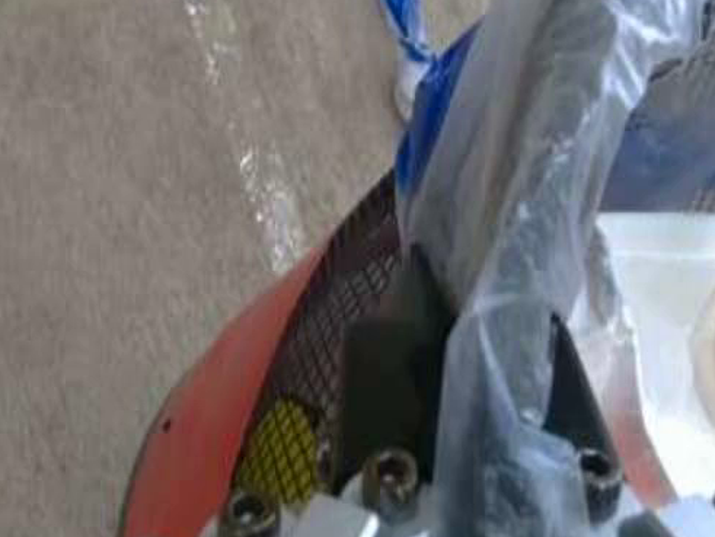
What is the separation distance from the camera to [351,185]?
0.635 m

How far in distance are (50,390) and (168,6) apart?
0.240 meters

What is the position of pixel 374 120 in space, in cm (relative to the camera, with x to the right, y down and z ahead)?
(1.7, -10.5, 67.4)

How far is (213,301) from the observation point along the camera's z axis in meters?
0.510

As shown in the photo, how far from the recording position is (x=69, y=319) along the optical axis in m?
0.439

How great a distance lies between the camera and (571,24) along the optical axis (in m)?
0.112

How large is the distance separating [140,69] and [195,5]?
0.238 feet

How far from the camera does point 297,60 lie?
62.2 centimetres

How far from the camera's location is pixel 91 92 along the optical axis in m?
0.485

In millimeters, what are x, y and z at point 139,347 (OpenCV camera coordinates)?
(-142, 38, 465)

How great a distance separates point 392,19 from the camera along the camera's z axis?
698mm

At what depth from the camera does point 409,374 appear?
0.111 meters

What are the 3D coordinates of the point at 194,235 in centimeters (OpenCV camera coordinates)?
(-11.6, -1.8, 51.2)

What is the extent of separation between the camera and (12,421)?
0.404m

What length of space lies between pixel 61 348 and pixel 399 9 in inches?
16.14

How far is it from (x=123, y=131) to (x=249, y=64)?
0.421 ft
